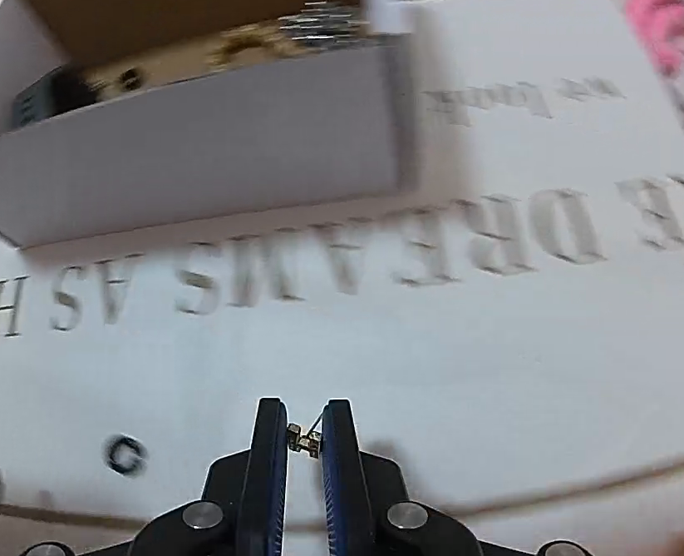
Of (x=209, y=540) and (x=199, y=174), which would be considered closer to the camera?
(x=209, y=540)

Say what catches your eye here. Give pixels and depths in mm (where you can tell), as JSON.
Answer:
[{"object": "white cardboard box", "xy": [183, 168], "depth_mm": 161}, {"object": "small dark ring", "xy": [126, 453]}]

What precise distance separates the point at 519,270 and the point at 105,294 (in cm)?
15.4

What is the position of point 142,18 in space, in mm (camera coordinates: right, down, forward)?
(-99, -133, 223)

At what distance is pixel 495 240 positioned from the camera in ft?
0.559

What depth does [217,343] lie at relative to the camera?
0.559ft

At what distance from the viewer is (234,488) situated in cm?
8.6

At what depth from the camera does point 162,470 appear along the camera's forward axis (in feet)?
0.507

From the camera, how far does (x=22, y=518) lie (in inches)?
5.99

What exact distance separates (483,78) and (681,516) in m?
0.182

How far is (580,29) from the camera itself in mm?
206

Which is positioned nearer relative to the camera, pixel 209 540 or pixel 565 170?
pixel 209 540

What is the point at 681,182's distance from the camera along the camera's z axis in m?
0.168

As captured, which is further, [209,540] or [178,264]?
[178,264]

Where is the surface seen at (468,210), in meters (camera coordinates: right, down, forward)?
(0.045, -0.023, 0.176)

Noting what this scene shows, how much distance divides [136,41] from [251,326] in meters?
0.174

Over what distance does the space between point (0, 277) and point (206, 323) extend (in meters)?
0.115

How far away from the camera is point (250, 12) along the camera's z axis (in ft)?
0.750
